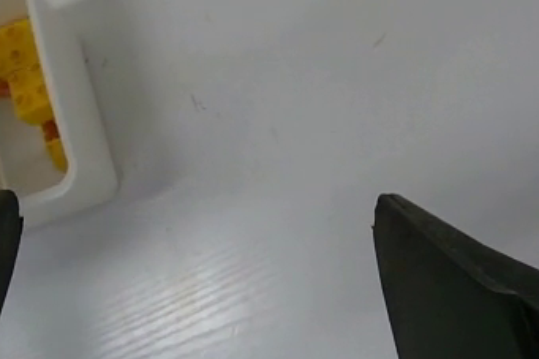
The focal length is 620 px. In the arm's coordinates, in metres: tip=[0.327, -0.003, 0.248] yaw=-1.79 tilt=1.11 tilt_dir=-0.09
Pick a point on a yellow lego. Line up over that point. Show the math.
Yellow lego: pixel (30, 94)
Spot straight below the gripper: (315, 244)
Gap right in the image ~ -0.165 m
Gap up in the image ~ 0.091 m
Image right, in the arm's axes = (cos(yaw), sin(yaw)) = (cos(-1.79), sin(-1.79)) = (-0.217, -0.976)
Image up, in the arm's axes = (-sin(yaw), cos(yaw)) = (0.976, -0.217)
Move = gap right * image right + gap up * image up = -0.165 * (-0.217, -0.976) + 0.091 * (0.976, -0.217) = (0.125, 0.141) m
Target = tip + move = (0.327, -0.003) + (0.125, 0.141) = (0.452, 0.138) m
Distance to move = sqrt(0.125**2 + 0.141**2) = 0.188 m
Lined up before the move (within 0.02 m)? 0.188 >= 0.02, so no
